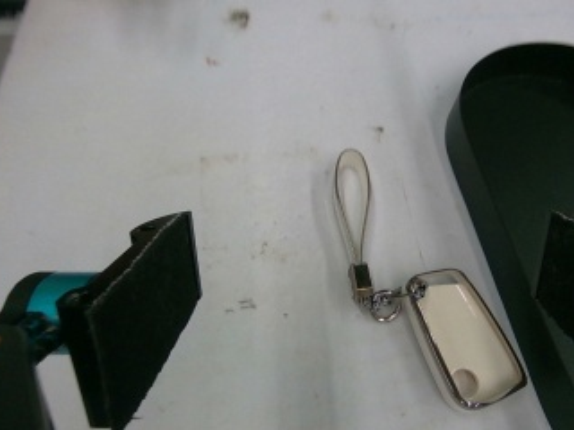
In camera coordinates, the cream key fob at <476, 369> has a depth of 18.4 cm.
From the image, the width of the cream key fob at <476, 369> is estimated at 4.1 cm.
